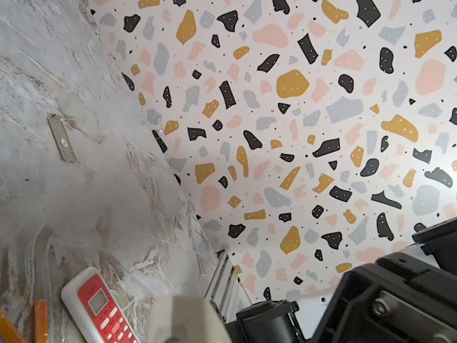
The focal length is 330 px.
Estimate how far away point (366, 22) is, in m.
0.66
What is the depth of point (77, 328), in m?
0.32
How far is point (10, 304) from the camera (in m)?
0.27
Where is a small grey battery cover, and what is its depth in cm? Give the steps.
Position in the image: (61, 137)
Edges: (53, 115), (70, 162)
Size in the image = √((70 − 53)² + (162 − 115)²) = 50 px
Real size ≈ 6.2 cm
Depth = focal length × real size / size in the image = 330 × 6.2 / 50 = 40.9 cm
